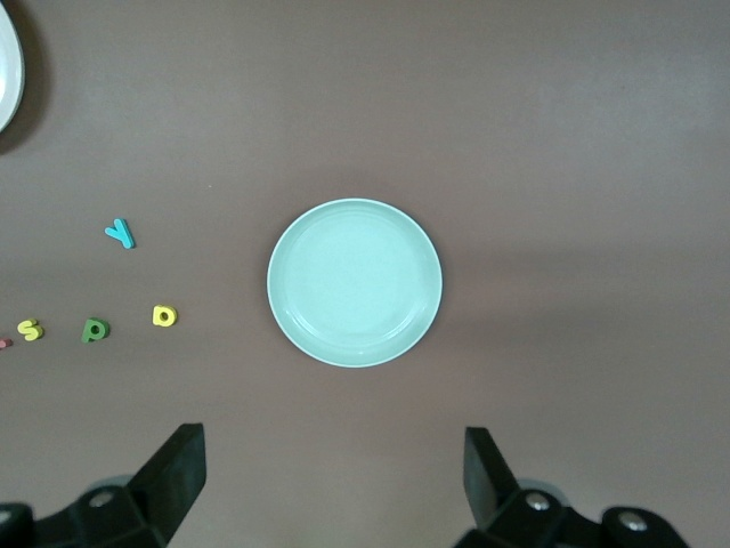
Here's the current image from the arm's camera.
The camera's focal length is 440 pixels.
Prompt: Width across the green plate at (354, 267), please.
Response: 19.8 cm

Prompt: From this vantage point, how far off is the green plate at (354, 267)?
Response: 51.9 cm

